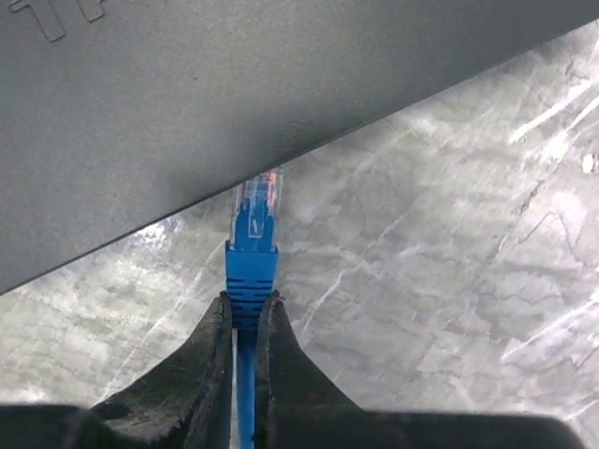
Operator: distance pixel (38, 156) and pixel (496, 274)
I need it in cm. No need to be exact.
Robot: 12 centimetres
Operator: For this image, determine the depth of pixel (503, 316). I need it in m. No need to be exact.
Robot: 0.16 metres
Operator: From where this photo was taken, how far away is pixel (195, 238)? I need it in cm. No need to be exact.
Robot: 15 centimetres
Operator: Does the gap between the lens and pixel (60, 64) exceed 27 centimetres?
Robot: no
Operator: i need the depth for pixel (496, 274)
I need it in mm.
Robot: 157 millimetres
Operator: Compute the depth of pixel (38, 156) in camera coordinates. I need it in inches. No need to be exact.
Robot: 5 inches
